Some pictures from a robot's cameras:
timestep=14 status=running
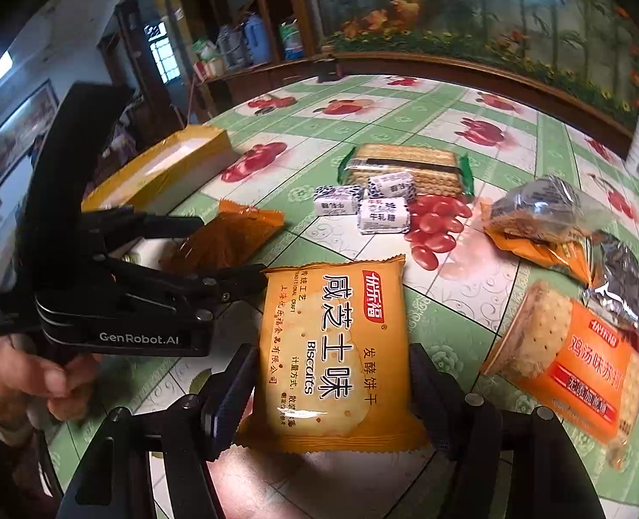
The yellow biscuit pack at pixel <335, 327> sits eleven centimetres from the camera.
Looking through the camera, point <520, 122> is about twenty-eight centimetres away.
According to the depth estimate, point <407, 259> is fifteen centimetres from the camera.
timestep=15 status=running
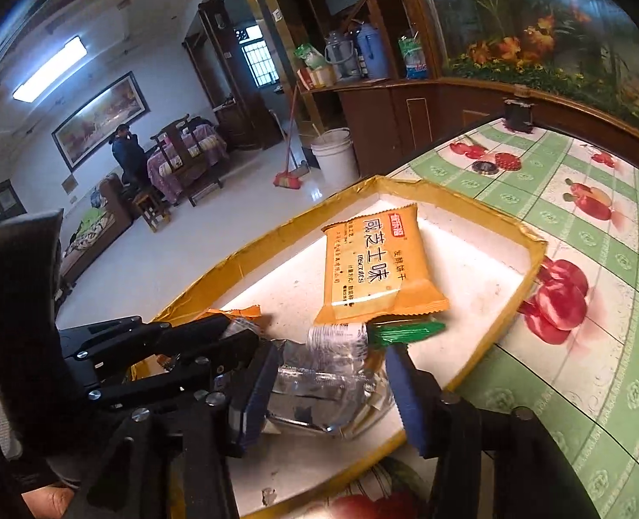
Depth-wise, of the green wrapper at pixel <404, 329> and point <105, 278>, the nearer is the green wrapper at pixel <404, 329>.
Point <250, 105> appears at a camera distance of three hundred nine centimetres.
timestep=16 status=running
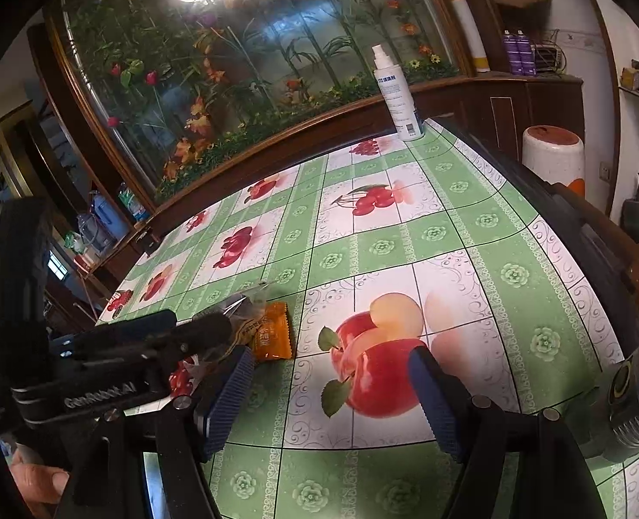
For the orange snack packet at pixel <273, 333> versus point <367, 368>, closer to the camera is point <367, 368>.
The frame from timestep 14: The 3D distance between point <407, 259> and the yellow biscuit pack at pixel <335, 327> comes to seven centimetres.
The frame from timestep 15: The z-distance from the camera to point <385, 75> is one hundred twenty centimetres.
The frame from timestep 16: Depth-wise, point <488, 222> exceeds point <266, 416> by four centimetres.
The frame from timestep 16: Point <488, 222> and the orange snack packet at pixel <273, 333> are twenty centimetres apart.
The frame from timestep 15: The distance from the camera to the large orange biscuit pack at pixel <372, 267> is sixteen centimetres.
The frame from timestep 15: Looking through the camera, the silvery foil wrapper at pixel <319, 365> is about fourteen centimetres away.
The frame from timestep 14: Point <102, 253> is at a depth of ten centimetres.
